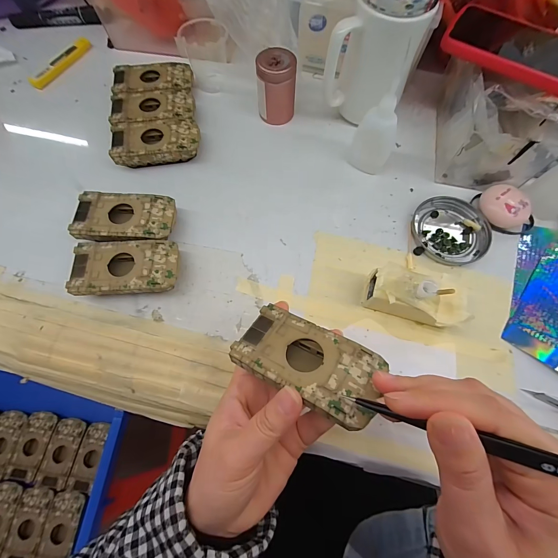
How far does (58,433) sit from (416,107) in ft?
2.420

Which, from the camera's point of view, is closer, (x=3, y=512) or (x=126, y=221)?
(x=126, y=221)

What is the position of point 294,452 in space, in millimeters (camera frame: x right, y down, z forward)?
(11, 123, 203)

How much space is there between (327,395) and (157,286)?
17.9cm

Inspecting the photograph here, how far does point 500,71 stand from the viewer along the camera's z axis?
298 mm

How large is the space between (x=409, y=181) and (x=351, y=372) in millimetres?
255

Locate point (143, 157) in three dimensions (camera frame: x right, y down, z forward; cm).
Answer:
(-15.3, -13.7, 32.2)

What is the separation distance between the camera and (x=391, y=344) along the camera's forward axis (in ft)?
0.863

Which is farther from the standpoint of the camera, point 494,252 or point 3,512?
point 3,512

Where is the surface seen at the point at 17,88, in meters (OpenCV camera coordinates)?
(-0.353, -0.257, 0.386)

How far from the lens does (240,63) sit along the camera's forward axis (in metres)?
0.412

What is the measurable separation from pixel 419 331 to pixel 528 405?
105 mm

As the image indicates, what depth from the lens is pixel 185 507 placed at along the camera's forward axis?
0.186 m

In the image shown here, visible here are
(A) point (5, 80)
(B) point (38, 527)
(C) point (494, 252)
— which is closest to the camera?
(C) point (494, 252)

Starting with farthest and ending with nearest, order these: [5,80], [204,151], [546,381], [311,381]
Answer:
[5,80]
[204,151]
[546,381]
[311,381]

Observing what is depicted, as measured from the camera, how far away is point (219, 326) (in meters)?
0.271

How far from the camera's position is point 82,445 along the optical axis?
0.472 m

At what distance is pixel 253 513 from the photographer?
19.1cm

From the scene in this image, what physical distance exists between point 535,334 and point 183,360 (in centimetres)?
32.3

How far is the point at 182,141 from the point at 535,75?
0.372m

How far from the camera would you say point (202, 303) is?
0.916 feet

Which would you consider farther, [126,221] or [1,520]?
[1,520]

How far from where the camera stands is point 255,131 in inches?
14.26
